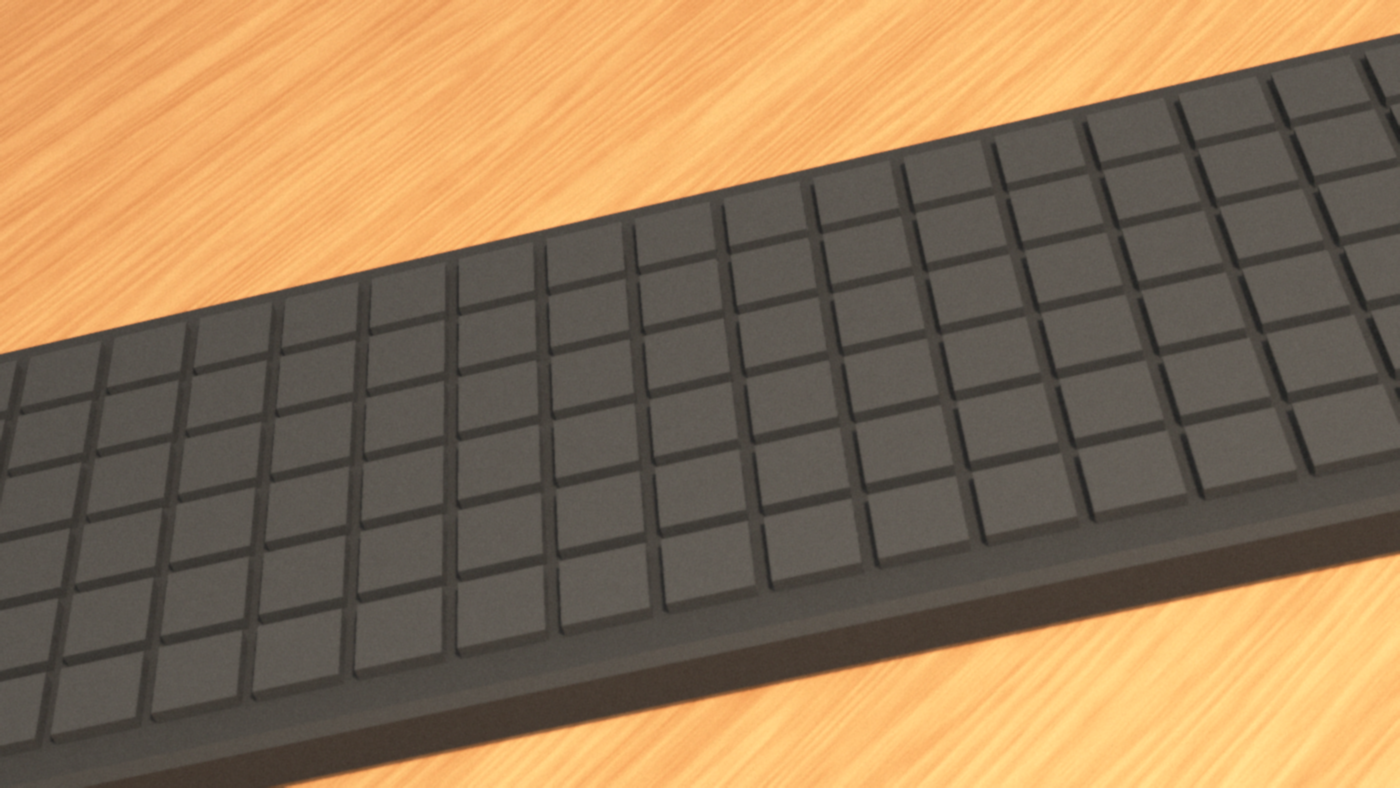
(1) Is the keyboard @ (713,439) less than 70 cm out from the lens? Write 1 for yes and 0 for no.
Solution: 1
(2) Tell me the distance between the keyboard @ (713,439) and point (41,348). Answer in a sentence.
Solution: The distance from the keyboard @ (713,439) to point (41,348) is 16.4 cm.
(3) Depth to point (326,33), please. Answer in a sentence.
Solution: The camera sees point (326,33) at a depth of 64.2 cm.
